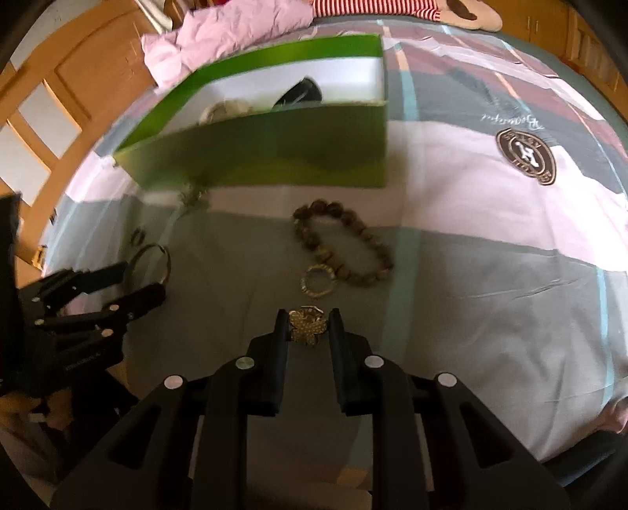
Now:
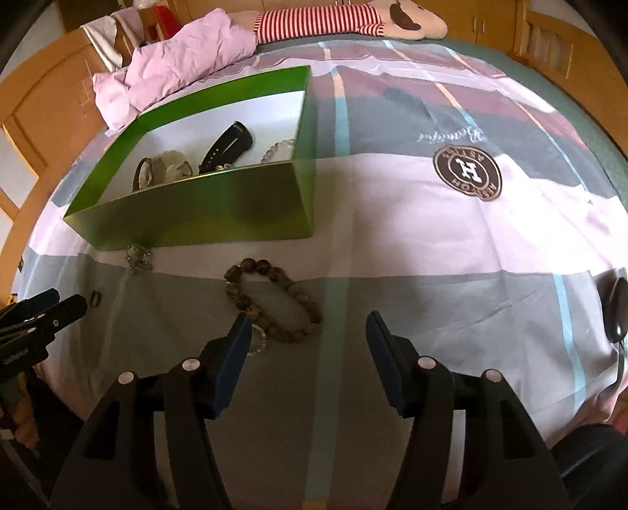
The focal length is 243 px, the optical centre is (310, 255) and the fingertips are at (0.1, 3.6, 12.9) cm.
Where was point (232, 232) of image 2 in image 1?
[301, 176]
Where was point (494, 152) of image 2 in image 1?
[550, 142]
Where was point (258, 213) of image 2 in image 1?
[331, 158]
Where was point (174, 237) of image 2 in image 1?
[235, 178]
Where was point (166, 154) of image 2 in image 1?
[228, 102]
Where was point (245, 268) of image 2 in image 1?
[315, 209]
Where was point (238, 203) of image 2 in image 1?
[313, 144]
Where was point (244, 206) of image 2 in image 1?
[319, 148]
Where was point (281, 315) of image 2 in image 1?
[352, 258]
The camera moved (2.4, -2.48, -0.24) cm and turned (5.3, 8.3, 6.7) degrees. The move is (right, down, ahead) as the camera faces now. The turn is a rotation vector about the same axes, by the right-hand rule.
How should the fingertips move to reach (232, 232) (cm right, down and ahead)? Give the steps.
Match in image 1: (301, 176)
Lens distortion: too large to triangulate
Depth by eye ≈ 17.8 cm
Right of the camera ≈ -6.0 cm
Down from the camera ≈ -1.7 cm
Offset = (right, down, depth) - fingertips = (-6.0, -1.7, 17.8) - (0.1, 3.6, 12.9) = (-6.1, -5.3, 4.9) cm
Is that point where the fingertips would close? no
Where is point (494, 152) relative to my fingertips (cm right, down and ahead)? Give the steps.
Match in image 1: (550, 142)
Lens distortion: too large to triangulate
Depth by eye ≈ 18.7 cm
Right of the camera ≈ 19.8 cm
Down from the camera ≈ -11.1 cm
Offset = (right, down, depth) - fingertips = (19.8, -11.1, 18.7) - (0.1, 3.6, 12.9) = (19.7, -14.7, 5.8) cm
Is that point where the fingertips would close? no
